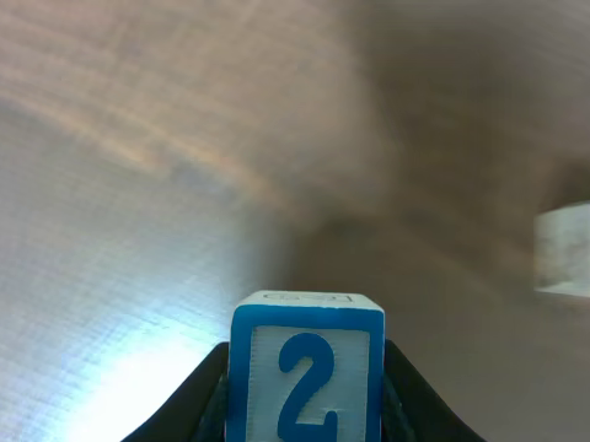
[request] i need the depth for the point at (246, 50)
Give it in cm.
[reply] Roughly 15.7 cm from the viewpoint.
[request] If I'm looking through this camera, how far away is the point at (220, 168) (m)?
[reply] Its depth is about 0.152 m.
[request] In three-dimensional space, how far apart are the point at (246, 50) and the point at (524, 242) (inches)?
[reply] I'd say 5.2 in.
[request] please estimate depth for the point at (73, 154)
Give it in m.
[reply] Depth: 0.151 m.
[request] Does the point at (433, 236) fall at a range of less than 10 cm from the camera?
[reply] no
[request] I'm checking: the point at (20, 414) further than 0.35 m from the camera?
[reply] no
